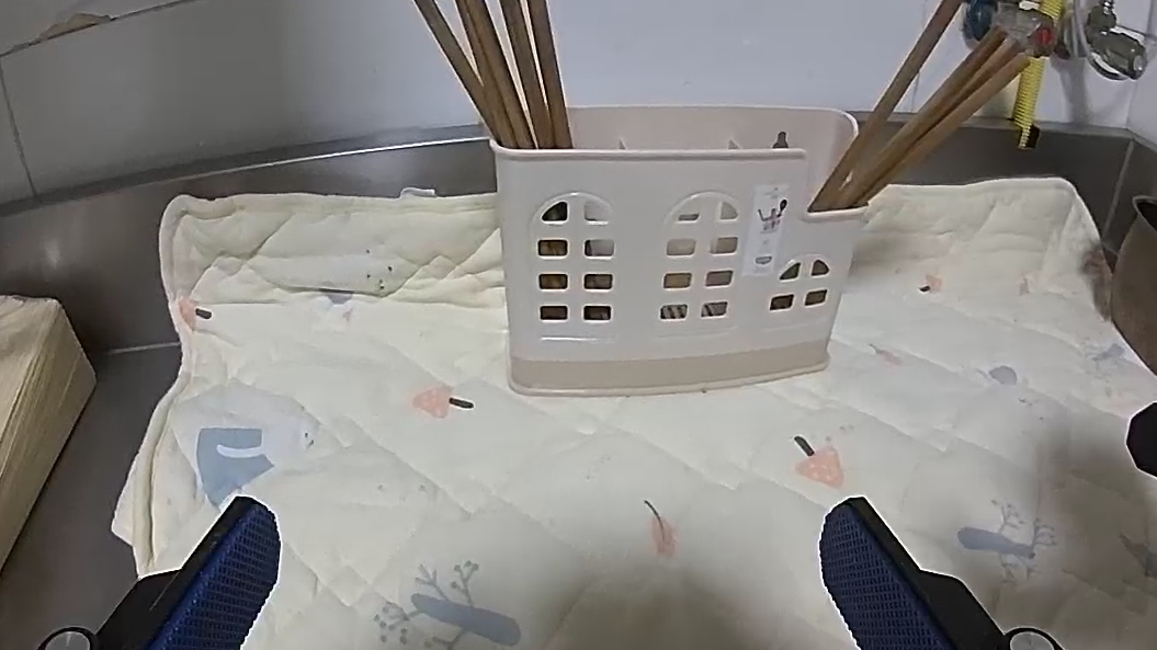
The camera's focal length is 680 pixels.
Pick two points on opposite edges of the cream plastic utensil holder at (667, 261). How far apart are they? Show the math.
Real span ≈ 15.6 cm
Edge pixels: (674, 106), (693, 390)
Span in the image = √((693 − 674)² + (390 − 106)²) = 285 px
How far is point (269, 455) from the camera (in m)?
0.32
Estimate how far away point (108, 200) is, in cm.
36.4
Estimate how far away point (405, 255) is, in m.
0.40
